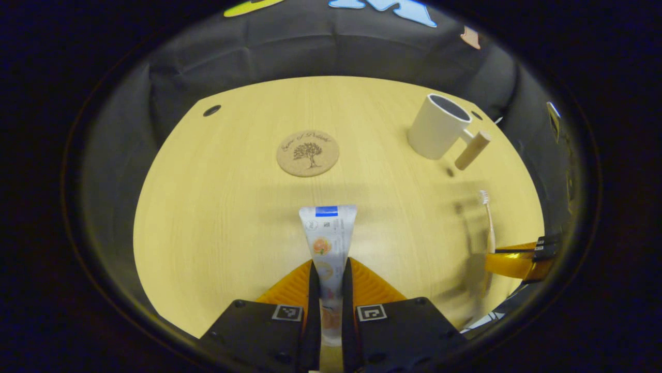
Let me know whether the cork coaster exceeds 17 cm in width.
No.
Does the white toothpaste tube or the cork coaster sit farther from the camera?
The cork coaster.
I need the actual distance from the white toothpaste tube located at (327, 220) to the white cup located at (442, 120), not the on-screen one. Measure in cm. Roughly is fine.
23 cm.
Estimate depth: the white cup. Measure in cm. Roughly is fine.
18 cm.
